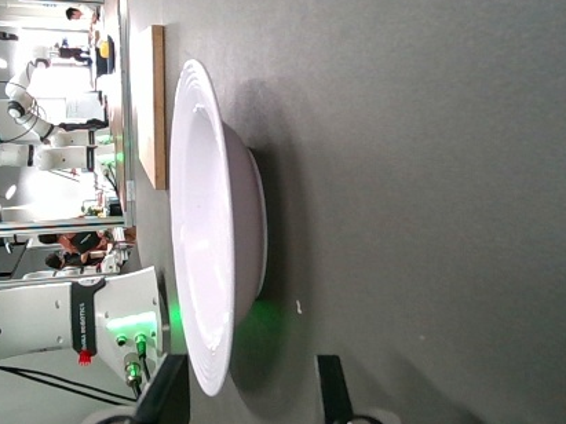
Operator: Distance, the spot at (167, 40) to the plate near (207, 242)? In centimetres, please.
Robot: Around 38.0 centimetres, point to point.
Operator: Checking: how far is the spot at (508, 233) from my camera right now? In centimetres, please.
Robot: 13.2 centimetres.
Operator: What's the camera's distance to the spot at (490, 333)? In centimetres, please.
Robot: Roughly 14.0 centimetres.
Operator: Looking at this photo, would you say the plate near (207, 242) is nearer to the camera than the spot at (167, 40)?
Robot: Yes.
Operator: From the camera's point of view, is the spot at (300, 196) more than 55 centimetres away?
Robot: No.
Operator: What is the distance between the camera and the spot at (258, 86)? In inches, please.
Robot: Roughly 12.5 inches.
